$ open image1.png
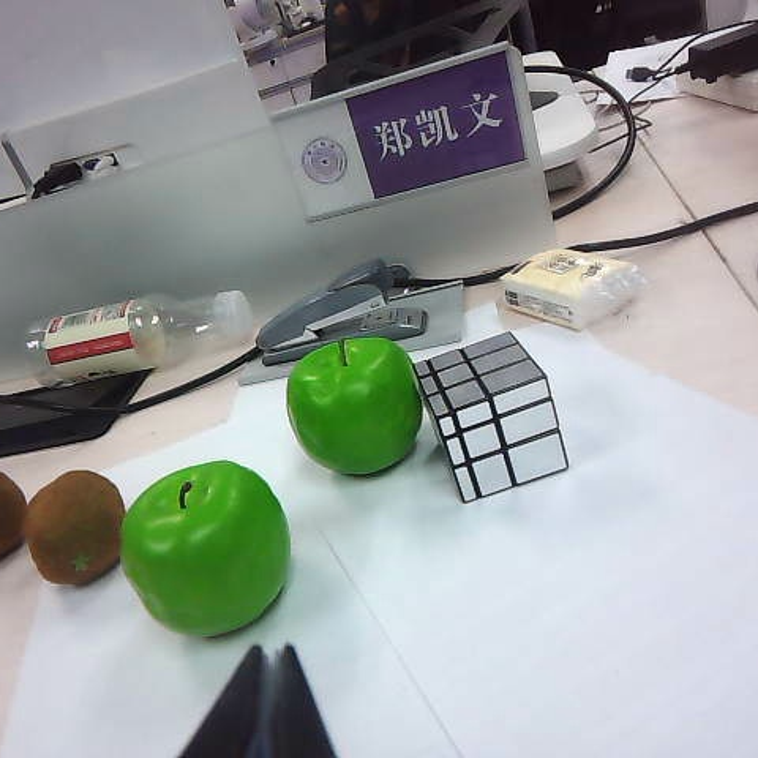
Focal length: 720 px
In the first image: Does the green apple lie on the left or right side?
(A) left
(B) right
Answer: (A) left
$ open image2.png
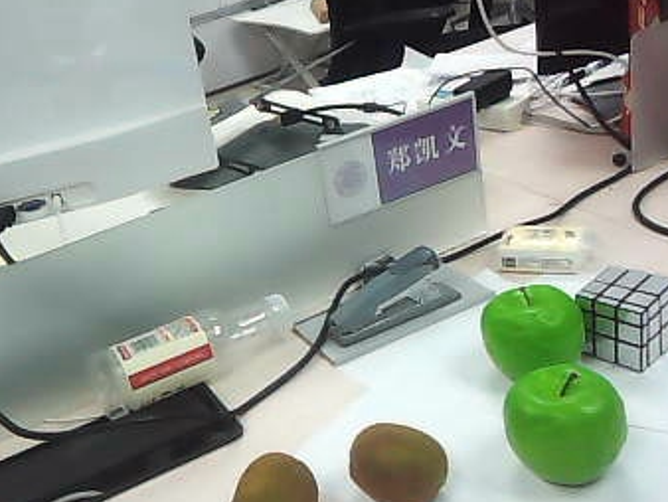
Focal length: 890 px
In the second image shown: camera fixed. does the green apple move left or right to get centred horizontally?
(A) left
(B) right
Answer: (A) left
